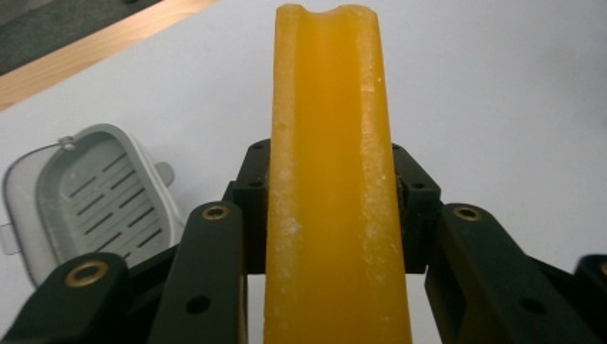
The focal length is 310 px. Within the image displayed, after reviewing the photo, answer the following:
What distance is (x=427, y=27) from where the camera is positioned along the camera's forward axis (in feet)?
1.116

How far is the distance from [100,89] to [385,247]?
31.7cm

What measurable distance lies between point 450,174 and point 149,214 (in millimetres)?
245

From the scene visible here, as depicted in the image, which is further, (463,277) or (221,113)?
(221,113)

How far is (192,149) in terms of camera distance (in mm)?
275

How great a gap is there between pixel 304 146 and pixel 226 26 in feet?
0.991

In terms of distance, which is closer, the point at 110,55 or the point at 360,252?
the point at 360,252

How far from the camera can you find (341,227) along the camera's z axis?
2.89 inches

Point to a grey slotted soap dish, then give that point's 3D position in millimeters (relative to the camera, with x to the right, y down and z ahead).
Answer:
[92,199], at (-152, 21, 223)

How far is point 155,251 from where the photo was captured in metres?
0.204

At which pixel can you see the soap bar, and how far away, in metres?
(329, 187), 0.077 metres

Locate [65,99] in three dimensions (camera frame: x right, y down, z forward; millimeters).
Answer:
(-219, -66, 284)

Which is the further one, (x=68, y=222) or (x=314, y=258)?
(x=68, y=222)

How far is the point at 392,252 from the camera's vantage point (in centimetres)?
7.2

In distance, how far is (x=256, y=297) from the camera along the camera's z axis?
0.763 feet

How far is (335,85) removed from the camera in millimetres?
88

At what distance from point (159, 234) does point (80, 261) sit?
156 mm

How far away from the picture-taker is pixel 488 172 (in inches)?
10.85

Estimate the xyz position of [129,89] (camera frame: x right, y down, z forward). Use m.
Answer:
(-0.164, -0.078, 0.293)
